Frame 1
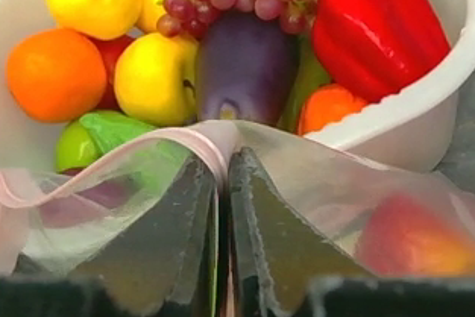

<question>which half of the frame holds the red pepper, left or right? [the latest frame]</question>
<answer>right</answer>
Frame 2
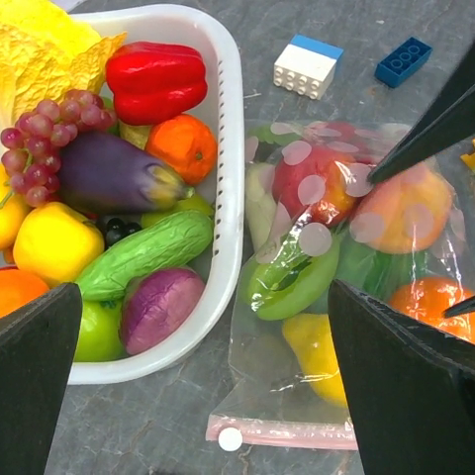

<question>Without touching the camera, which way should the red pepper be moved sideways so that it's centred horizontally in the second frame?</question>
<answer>right</answer>
